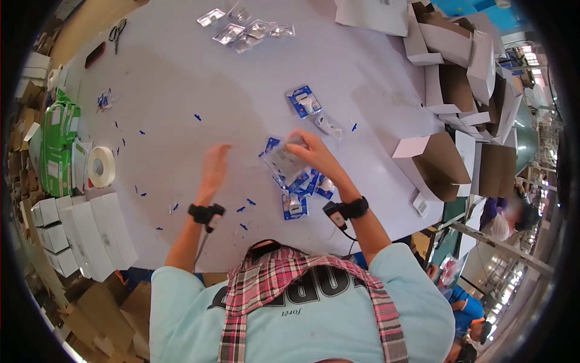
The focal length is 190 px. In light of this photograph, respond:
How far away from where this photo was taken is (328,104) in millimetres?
545

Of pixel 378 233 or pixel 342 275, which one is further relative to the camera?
pixel 378 233

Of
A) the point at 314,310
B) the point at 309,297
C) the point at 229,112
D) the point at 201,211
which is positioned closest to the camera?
the point at 314,310

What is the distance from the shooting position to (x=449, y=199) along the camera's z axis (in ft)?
1.64

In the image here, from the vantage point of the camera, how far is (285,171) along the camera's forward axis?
16.50 inches

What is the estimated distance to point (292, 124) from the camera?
53.3 cm

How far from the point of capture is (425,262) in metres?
0.76

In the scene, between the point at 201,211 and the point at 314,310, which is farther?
the point at 201,211

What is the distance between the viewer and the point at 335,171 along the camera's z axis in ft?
1.22

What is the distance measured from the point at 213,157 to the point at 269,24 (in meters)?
0.47

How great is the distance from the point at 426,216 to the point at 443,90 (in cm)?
53.9

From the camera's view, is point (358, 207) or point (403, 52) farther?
point (403, 52)

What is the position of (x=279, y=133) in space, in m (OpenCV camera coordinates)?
(-0.023, -0.120, 0.538)

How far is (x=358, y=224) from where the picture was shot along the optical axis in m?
0.38

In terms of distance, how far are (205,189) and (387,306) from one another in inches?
15.70

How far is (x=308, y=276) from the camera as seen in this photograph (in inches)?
9.76

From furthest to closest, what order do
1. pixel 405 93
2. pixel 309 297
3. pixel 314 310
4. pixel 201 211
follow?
pixel 405 93 → pixel 201 211 → pixel 309 297 → pixel 314 310

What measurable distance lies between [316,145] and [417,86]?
60.8 centimetres

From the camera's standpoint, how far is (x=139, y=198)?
0.51 meters

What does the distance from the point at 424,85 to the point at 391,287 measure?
80.3cm

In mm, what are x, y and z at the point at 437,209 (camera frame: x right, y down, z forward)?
(701, 163, 649)

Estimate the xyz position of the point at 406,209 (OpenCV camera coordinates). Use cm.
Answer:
(48.4, 14.2, 63.3)

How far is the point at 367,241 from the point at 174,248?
1.378 feet
